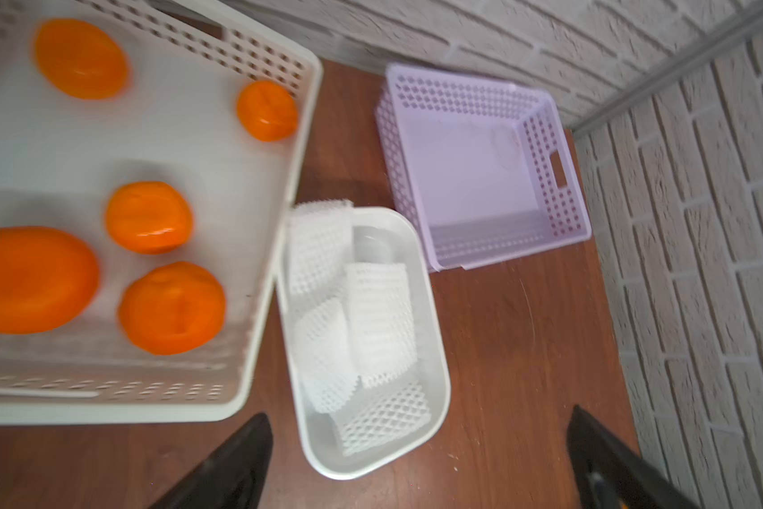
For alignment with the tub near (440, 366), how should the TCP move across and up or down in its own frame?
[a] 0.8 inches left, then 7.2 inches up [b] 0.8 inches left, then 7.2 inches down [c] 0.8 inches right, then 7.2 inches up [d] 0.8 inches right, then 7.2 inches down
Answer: [d] 0.8 inches right, then 7.2 inches down
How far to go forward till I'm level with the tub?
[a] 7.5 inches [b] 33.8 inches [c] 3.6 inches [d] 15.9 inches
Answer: [a] 7.5 inches
